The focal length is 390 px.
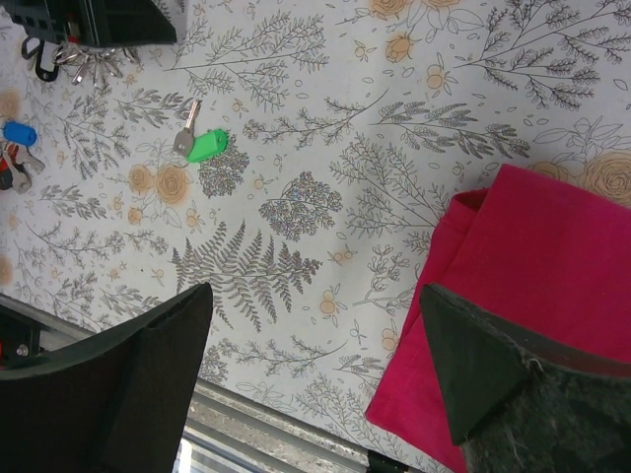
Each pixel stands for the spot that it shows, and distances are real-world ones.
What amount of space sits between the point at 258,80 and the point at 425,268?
212 mm

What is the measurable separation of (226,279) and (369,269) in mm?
137

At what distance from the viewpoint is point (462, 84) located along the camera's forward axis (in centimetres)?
27.5

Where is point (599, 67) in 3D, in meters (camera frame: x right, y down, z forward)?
(0.180, -0.111, 0.245)

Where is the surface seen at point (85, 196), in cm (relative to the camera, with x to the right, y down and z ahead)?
(-25.6, -4.9, 41.9)

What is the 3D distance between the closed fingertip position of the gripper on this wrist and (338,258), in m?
0.17

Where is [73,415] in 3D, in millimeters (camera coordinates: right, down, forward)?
(-42, 30, 66)

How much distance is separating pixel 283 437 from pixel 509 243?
0.26 meters

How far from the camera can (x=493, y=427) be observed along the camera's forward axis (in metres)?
0.09

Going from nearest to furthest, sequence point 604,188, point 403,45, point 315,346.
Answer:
point 604,188 < point 403,45 < point 315,346

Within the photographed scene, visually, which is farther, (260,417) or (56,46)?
(56,46)

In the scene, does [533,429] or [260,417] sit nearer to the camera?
[533,429]

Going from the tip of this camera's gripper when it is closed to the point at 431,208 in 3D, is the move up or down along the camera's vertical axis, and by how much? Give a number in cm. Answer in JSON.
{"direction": "up", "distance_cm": 4.3}

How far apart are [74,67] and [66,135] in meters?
0.07

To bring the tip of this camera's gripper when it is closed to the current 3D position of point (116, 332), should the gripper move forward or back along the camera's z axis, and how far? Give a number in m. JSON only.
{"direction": "back", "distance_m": 0.056}

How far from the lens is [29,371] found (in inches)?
2.49

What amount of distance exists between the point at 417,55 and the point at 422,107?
0.128 ft

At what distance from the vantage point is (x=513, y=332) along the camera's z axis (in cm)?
9.3

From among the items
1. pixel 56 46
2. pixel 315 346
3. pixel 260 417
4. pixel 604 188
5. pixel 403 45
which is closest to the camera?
pixel 604 188

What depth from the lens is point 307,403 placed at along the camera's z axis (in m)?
0.34

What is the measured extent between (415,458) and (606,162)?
0.841ft

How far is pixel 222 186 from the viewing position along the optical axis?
354 mm

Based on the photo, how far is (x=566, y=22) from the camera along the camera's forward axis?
0.25 metres

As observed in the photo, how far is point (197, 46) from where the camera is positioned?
0.35 metres

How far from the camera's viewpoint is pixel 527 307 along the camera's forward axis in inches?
9.89

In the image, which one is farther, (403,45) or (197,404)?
(197,404)

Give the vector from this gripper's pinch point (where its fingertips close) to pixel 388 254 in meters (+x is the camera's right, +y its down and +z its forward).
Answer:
(0.055, -0.008, 0.153)
